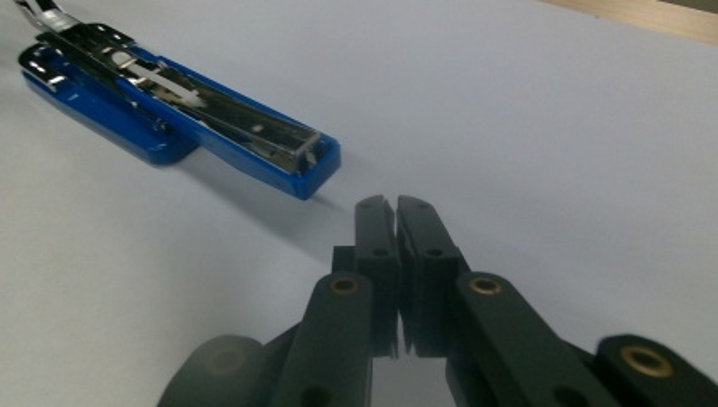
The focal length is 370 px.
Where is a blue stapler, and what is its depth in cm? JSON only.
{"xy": [163, 109], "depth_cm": 15.6}
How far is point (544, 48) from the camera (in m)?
0.233
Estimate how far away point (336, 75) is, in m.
0.218
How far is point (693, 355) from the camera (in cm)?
12.3
